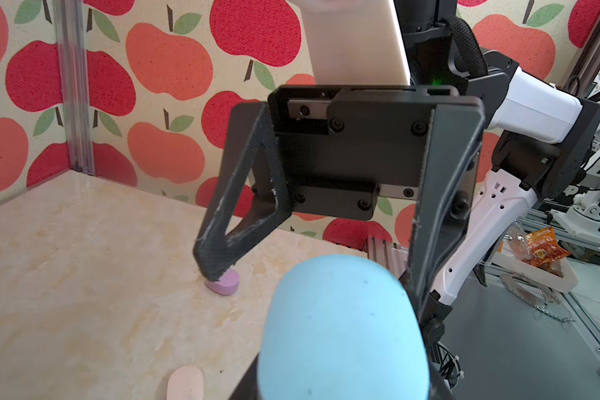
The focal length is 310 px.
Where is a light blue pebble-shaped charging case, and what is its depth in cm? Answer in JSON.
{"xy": [342, 369], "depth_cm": 6.8}
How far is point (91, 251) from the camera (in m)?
0.540
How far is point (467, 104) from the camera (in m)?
0.122
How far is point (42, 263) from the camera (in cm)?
49.4
